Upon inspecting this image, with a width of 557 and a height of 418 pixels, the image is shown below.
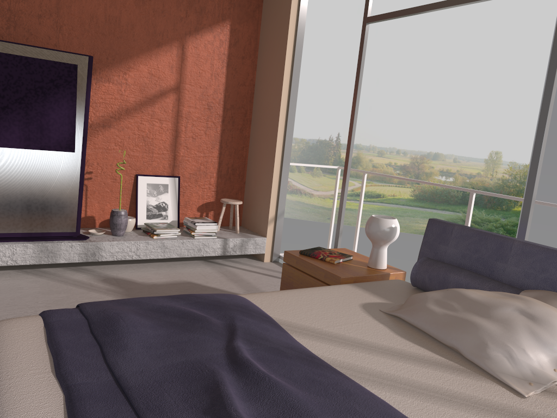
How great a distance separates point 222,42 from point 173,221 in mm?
1961

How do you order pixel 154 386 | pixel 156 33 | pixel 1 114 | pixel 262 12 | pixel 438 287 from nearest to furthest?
pixel 154 386 < pixel 438 287 < pixel 1 114 < pixel 156 33 < pixel 262 12

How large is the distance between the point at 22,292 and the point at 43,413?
8.79ft

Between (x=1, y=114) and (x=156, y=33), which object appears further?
(x=156, y=33)

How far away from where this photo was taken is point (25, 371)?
147cm

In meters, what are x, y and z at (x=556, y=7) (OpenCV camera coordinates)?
(11.39, -8.23, 19.75)

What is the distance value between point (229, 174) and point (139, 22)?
1.80m

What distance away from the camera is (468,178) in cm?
2109

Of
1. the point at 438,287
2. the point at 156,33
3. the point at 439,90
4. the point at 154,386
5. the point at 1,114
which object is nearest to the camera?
the point at 154,386

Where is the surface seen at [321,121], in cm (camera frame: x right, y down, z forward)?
(191, -390, 2155)

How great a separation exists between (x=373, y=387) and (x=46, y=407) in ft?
3.24

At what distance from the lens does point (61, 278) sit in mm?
3988

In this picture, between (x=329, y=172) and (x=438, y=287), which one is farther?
(x=329, y=172)

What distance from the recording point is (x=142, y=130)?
4822 millimetres

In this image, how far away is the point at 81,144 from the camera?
163 inches

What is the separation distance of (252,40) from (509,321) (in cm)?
424

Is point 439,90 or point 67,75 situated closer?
point 67,75

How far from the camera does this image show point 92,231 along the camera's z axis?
4522 millimetres

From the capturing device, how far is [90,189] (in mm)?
4663

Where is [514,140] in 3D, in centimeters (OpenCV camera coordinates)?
(1011, -294, 2064)

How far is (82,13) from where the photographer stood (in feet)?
14.3

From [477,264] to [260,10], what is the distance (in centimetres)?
383

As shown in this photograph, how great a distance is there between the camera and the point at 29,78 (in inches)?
152
